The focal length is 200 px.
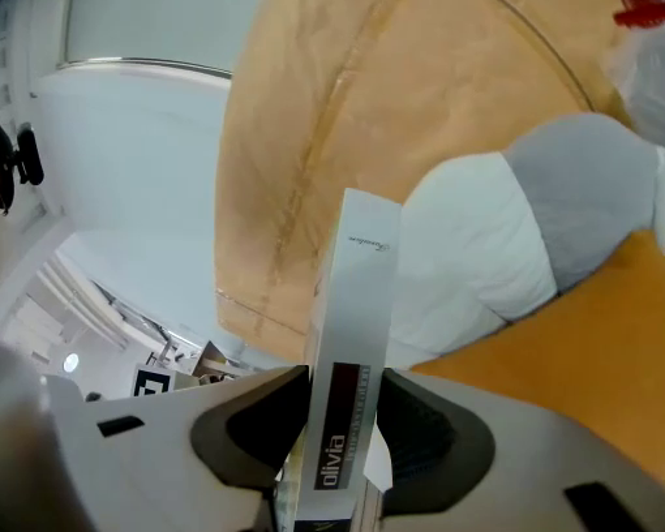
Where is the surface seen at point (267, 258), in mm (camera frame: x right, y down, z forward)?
(-208, -24, 620)

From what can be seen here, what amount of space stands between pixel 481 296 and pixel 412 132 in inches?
13.61

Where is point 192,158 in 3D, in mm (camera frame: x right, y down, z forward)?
(-442, -339, 509)

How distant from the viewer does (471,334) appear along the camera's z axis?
0.335m

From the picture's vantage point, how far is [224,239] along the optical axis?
60.0 centimetres

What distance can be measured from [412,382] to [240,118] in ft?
1.724

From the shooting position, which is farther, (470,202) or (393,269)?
(470,202)

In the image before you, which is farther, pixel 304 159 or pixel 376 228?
pixel 304 159

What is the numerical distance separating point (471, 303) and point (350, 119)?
43.1cm

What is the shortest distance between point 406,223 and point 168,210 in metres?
0.878

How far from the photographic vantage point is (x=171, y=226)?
0.722 m

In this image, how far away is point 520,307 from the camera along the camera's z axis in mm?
274

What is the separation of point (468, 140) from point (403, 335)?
438 mm

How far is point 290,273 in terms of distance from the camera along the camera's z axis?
0.644 metres

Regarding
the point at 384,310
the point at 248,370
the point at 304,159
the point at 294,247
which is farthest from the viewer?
the point at 248,370

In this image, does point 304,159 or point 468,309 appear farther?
point 304,159

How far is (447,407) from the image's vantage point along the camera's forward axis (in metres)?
0.054

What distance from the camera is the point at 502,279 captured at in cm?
28.0

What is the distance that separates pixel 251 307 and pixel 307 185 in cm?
61.2

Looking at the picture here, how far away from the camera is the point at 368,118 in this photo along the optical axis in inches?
12.73

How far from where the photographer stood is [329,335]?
0.089 metres

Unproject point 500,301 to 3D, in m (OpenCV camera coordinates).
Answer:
(0.318, 0.066, 0.298)

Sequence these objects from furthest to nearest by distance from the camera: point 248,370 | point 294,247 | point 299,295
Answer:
point 248,370 > point 299,295 > point 294,247
